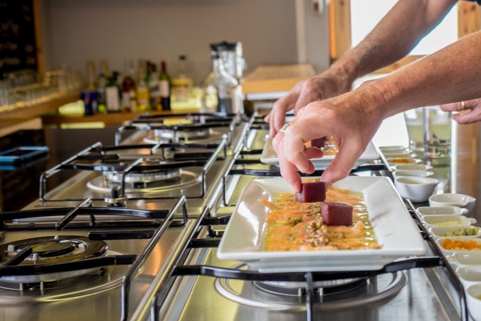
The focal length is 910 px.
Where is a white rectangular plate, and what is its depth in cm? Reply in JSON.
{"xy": [380, 218], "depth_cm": 127.6}
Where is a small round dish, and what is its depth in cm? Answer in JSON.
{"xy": [447, 218], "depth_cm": 139.4}
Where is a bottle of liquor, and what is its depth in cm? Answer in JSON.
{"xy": [90, 91], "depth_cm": 450.2}
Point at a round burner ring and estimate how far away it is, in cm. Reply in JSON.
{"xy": [318, 306], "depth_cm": 115.9}
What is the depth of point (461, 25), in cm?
579.9
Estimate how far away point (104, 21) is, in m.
4.858
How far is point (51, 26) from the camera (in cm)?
489.7
